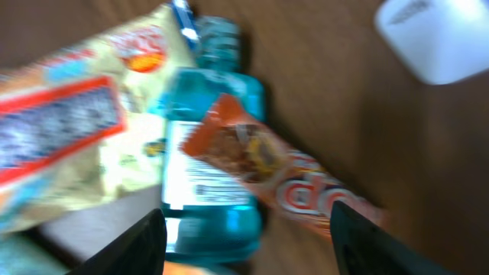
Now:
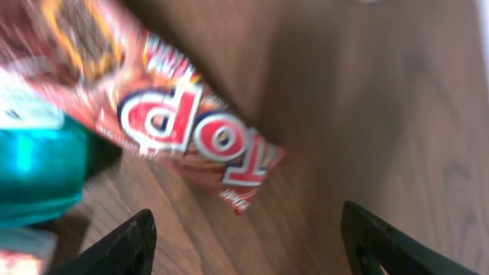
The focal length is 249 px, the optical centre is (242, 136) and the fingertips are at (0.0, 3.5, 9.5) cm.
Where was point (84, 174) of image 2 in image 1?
[258, 232]
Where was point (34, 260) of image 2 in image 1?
out of view
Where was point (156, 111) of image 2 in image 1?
[299, 190]
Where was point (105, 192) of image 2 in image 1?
[263, 248]
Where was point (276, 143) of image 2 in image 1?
[382, 207]
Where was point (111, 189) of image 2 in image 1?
[266, 246]
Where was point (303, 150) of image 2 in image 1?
[407, 211]
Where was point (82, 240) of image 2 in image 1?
out of view
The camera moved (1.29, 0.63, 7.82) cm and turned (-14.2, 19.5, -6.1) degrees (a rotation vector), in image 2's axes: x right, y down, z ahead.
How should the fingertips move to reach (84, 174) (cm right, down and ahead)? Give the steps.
Same point in image 1: (258, 232)
Lens distortion: small
With the camera's turn undone = (258, 232) rotated by (14.2, -19.5, 6.1) degrees = (166, 165)
Shift in x = 166 − 84 = 82 px
Pixels from centre = 166 − 242 = -76 px
Depth = (focal length × move right − pixels from centre × move ahead) / shift = (249 × 1.29 − (-76) × 7.82) / 82 = (321.21 − (-594.32)) / 82 = 915.53 / 82 = 11.2 cm
Right of the camera = (x − centre x) × depth / focal length = (84 − 242) × 11.2 / 249 = -7.1 cm
Down from the camera = (y − centre y) × depth / focal length = (174 − 136) × 11.2 / 249 = 1.7 cm
Offset = (right, down, depth) − fingertips = (-7.1, 1.7, 11.2) − (0.0, 3.5, 9.5) = (-7.1, -1.8, 1.7) cm
Between the fingers? no
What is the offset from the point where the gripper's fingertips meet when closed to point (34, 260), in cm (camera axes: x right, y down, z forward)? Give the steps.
Same point in image 1: out of view, so can't triangulate
Depth by eye ≈ 11.5 cm
Right of the camera = (x − centre x) × depth / focal length = (34 − 242) × 11.5 / 249 = -9.6 cm
Down from the camera = (y − centre y) × depth / focal length = (260 − 136) × 11.5 / 249 = 5.7 cm
Offset = (right, down, depth) − fingertips = (-9.6, 5.7, 11.5) − (0.0, 3.5, 9.5) = (-9.6, 2.2, 2.0) cm
Between the fingers? no
